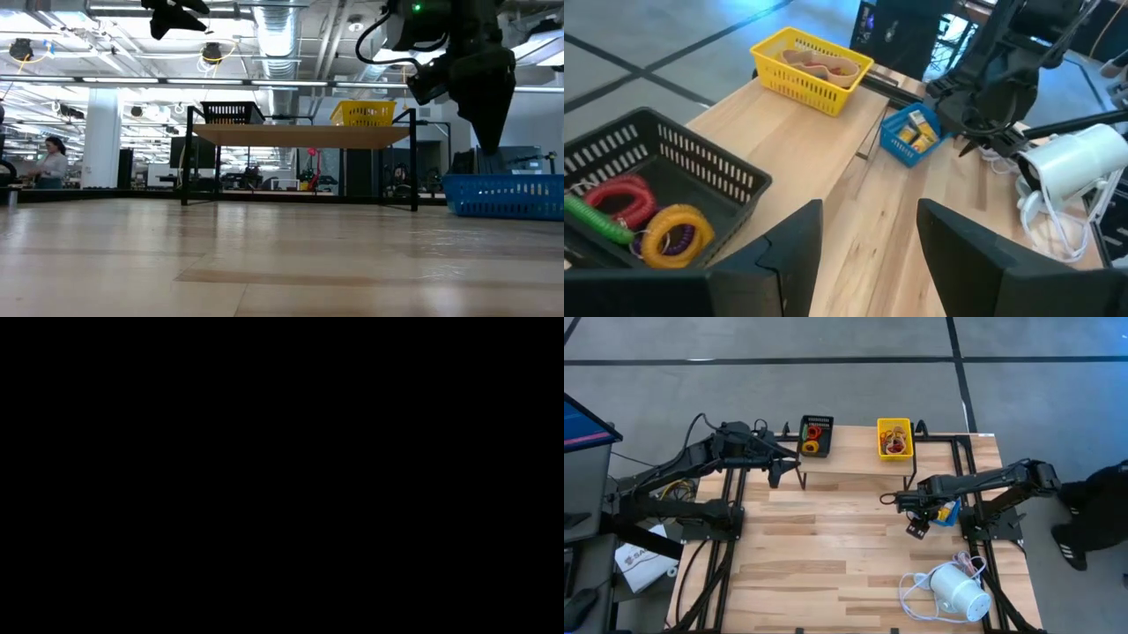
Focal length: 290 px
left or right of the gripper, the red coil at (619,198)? Left
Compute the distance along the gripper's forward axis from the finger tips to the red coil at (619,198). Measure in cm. 13.2 centimeters
